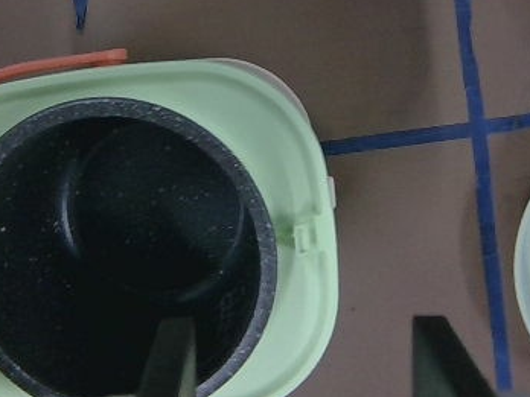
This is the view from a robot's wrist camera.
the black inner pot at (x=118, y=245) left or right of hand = left
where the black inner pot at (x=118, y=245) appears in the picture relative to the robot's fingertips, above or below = above
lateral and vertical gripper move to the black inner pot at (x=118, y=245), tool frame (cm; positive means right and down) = (-9, 6)
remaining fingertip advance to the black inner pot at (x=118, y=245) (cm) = 26
